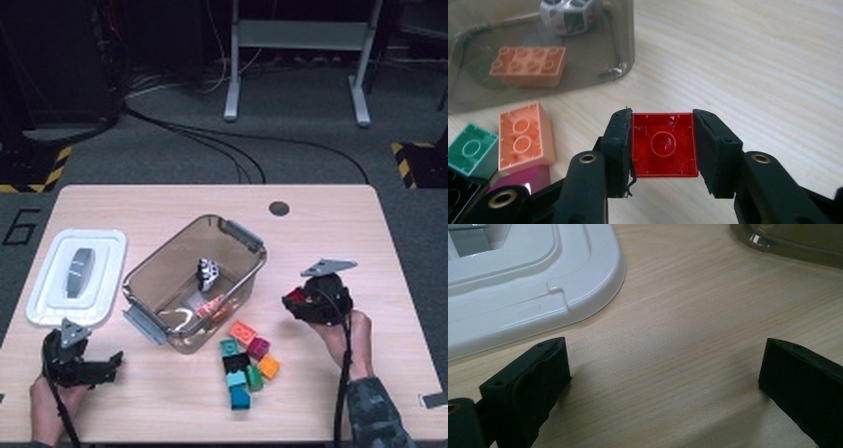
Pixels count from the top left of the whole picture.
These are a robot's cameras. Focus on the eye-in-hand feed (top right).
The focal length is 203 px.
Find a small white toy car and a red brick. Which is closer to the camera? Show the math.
Small white toy car: pixel (570, 16), depth ≈ 19.5 cm
Red brick: pixel (663, 144), depth ≈ 9.9 cm
Compare the depths: 9.9 < 19.5
Answer: red brick
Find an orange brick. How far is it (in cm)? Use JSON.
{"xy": [522, 136], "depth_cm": 15.2}
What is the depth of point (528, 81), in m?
0.179
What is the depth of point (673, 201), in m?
0.146
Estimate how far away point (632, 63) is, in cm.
20.5
